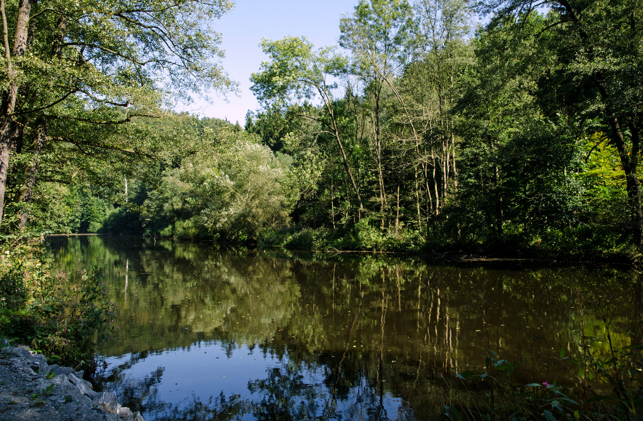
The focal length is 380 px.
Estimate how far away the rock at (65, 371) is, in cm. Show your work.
Opposite edges: (53, 371), (74, 369)
Real size ≈ 27.6 cm
Size in the image = √((74 - 53)² + (371 - 369)²) = 21 px
Depth = focal length · real size / size in the image = 380 · 27.6 / 21 = 499.4 cm
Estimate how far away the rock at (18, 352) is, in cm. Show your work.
Opposite edges: (8, 352), (30, 356)
Real size ≈ 29.2 cm
Size in the image = √((30 - 8)² + (356 - 352)²) = 22 px
Depth = focal length · real size / size in the image = 380 · 29.2 / 22 = 504.4 cm
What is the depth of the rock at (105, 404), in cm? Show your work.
Opposite edges: (93, 402), (118, 402)
Real size ≈ 25.9 cm
Size in the image = 118 - 93 = 25 px
Depth = focal length · real size / size in the image = 380 · 25.9 / 25 = 393.7 cm
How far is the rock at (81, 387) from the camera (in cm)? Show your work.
Opposite edges: (69, 373), (92, 398)
Real size ≈ 40.2 cm
Size in the image = √((92 - 69)² + (398 - 373)²) = 34 px
Depth = focal length · real size / size in the image = 380 · 40.2 / 34 = 449.3 cm
